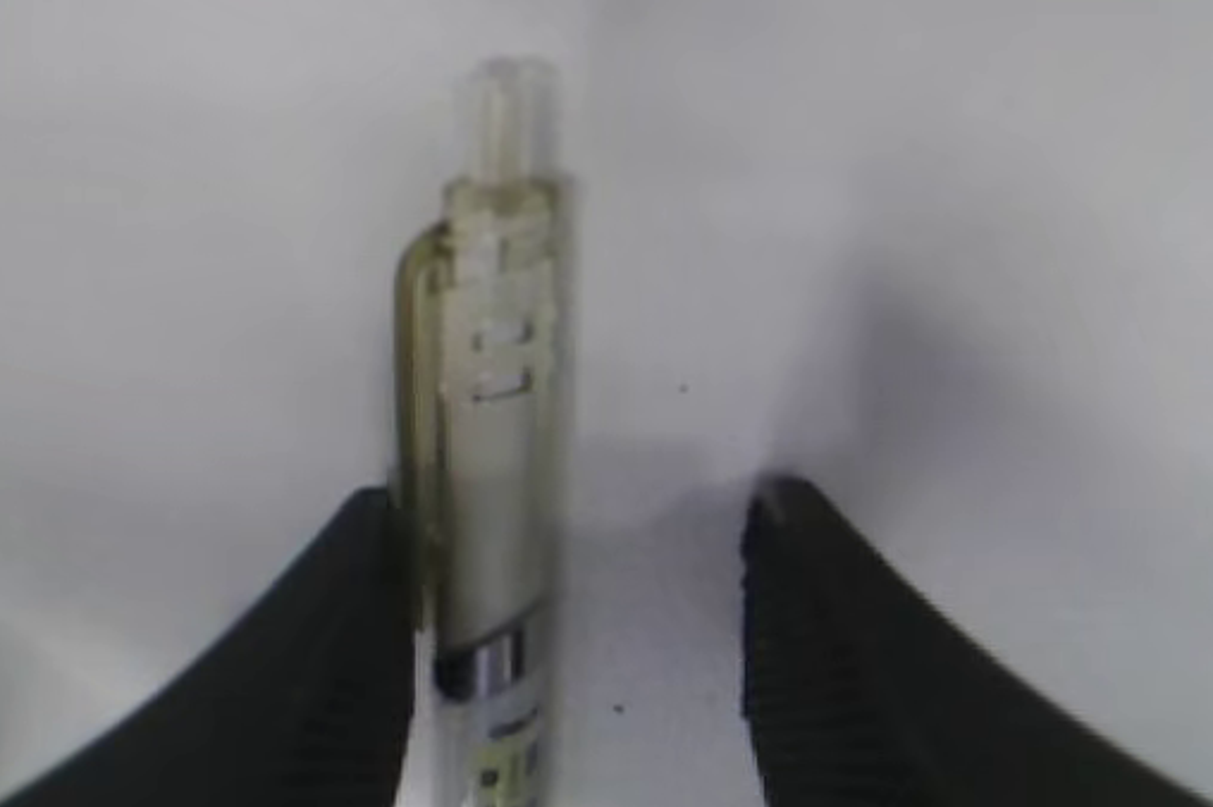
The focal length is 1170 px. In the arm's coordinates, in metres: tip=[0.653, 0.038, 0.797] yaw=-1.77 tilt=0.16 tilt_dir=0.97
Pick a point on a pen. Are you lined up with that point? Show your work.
Pen: pixel (490, 533)
Going straight down, the gripper lands at: (572, 517)
Gap right in the picture ≈ -0.007 m
Gap up in the picture ≈ 0.003 m
Picture right, in the arm's axes = (cos(yaw), sin(yaw)) = (cos(-1.77), sin(-1.77)) = (-0.198, -0.980)
Picture up, in the arm's axes = (-sin(yaw), cos(yaw)) = (0.980, -0.198)
Move = gap right × picture right + gap up × picture up = -0.007 × (-0.198, -0.980) + 0.003 × (0.980, -0.198) = (0.004, 0.006) m
Target = tip + move = (0.653, 0.038) + (0.004, 0.006) = (0.657, 0.044) m
Length of the move = √(0.004² + 0.006²) = 0.007 m
Lined up (within 0.02 m)? 0.007 < 0.02, so yes
